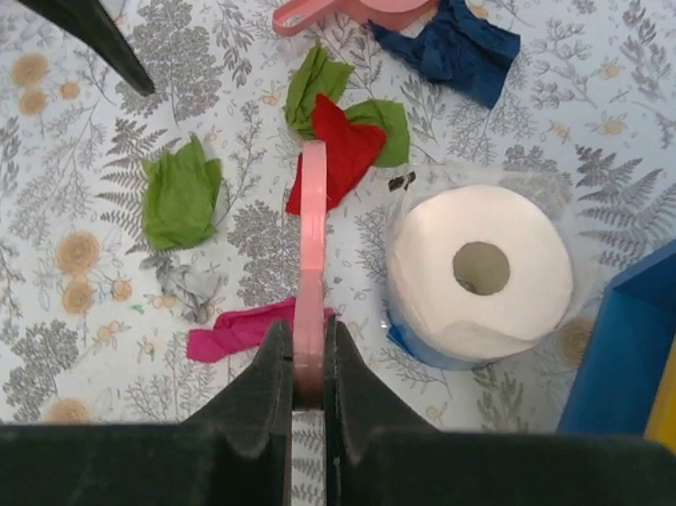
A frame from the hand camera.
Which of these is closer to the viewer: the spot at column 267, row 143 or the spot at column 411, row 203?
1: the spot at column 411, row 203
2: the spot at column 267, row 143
1
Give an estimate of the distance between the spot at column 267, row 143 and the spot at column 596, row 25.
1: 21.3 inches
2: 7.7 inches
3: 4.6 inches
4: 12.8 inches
4
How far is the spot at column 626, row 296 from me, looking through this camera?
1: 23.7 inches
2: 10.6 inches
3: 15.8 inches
3
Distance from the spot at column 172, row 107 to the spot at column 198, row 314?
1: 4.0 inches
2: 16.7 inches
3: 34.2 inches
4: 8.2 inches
4
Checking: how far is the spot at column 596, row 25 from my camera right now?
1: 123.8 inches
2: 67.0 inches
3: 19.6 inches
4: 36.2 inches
3
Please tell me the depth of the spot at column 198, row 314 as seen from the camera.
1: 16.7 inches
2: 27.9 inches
1
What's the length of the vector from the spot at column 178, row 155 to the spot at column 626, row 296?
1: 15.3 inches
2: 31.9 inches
1
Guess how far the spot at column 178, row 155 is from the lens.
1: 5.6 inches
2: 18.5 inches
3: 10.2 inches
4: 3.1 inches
2
